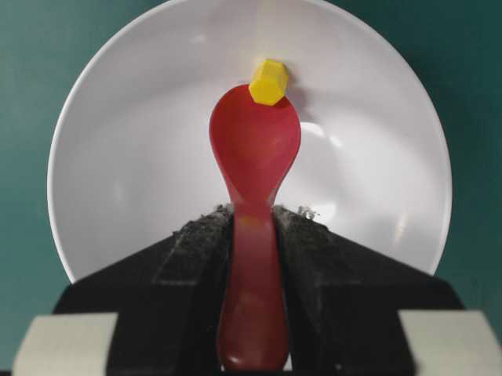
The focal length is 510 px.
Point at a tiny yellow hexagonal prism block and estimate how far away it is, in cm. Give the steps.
Position in the image: (267, 86)
Edge pixels: (252, 78), (285, 86)
Size in pixels = √((285 - 252)² + (86 - 78)²) = 34 px
Real size ≈ 1.4 cm
Depth = focal length · real size / size in pixels = 510 · 1.4 / 34 = 21.0 cm
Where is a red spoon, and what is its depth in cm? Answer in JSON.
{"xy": [255, 137], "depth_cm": 18.5}
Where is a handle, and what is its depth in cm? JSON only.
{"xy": [253, 328], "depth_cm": 11.4}
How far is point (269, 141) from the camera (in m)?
0.183
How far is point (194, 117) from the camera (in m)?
0.240
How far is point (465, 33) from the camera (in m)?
0.241
